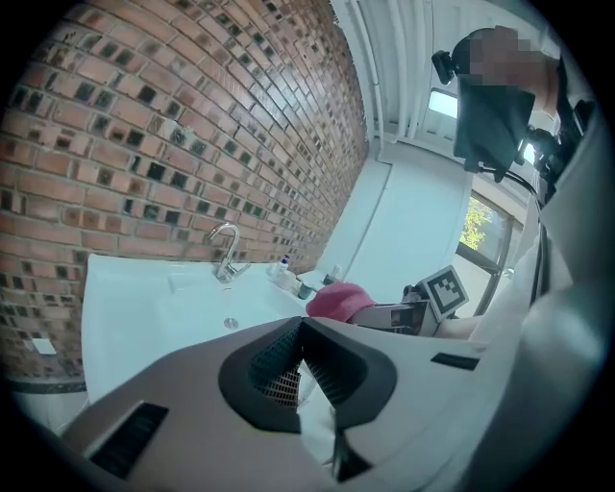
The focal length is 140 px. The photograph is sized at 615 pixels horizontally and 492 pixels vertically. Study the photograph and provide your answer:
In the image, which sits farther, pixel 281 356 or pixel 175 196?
pixel 175 196

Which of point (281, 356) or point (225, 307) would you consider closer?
point (281, 356)

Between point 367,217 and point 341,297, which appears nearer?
point 341,297

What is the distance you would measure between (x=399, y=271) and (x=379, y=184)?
1080 millimetres

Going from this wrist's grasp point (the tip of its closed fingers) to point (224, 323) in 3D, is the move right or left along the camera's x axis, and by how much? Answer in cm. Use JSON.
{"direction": "left", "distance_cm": 30.2}

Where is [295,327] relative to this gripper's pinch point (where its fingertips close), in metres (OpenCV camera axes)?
(-0.014, 0.005, -0.018)

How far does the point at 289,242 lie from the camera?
1078 millimetres

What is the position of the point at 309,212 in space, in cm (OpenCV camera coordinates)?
(4.2, -24.0, 112.6)

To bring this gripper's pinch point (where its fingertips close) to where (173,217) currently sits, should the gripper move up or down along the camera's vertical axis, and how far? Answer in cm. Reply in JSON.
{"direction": "up", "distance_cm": 14.0}

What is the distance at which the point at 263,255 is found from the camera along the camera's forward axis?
2.920 ft

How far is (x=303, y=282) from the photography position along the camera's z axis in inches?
32.06

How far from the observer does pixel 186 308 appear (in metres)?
0.376

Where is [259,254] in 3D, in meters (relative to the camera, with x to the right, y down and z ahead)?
(-0.270, 0.067, 0.855)

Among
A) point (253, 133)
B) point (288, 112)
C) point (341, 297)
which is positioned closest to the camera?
point (341, 297)

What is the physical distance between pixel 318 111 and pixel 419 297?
99.5cm

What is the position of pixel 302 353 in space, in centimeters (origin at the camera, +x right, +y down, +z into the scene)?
(-0.2, 8.7, 9.8)

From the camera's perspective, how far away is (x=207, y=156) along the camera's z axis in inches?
15.37

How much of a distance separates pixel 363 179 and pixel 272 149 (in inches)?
59.64

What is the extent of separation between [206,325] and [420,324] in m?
0.567

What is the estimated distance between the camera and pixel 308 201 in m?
1.042

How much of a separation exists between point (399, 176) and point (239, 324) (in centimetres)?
212.8

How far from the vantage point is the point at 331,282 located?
4.363 feet

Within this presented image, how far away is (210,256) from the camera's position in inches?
22.81

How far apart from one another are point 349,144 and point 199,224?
1349 mm

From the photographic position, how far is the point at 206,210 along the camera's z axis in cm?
48.0

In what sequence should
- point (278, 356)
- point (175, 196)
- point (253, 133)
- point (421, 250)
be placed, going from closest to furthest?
point (278, 356)
point (175, 196)
point (253, 133)
point (421, 250)

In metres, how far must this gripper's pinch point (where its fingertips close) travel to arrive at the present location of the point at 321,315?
0.121
